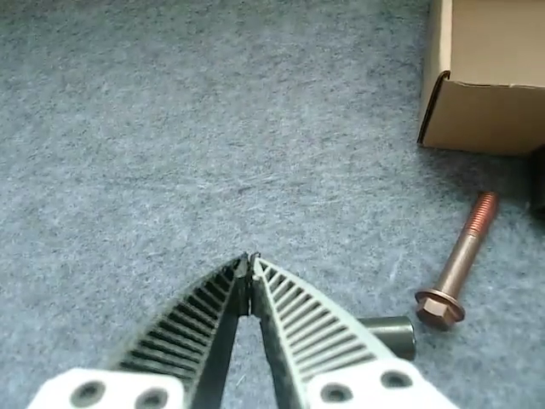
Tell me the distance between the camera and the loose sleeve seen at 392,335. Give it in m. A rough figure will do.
About 0.15 m
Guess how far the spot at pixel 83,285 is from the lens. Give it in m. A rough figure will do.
About 0.20 m
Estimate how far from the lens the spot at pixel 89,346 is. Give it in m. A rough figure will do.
About 0.18 m
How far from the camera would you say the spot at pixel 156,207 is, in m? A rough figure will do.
About 0.22 m
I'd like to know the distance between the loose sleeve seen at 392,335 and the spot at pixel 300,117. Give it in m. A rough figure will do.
About 0.14 m
